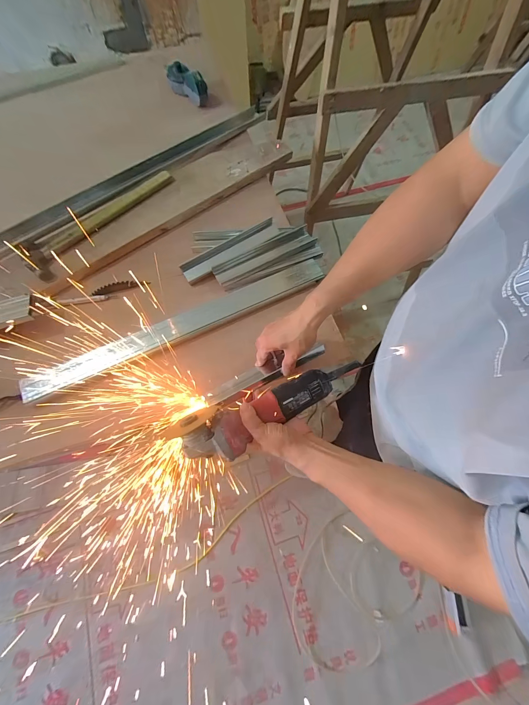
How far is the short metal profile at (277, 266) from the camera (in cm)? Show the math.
Edge pixels: (225, 290), (318, 245)
Physical size ≈ 22.5 cm
Apparent size = sqrt((318 - 225)^2 + (290 - 245)^2) = 103 px
Focal length ≈ 280 px
Distance from the camera = focal length * physical size / apparent size = 280 * 22.5 / 103 = 61.2 cm
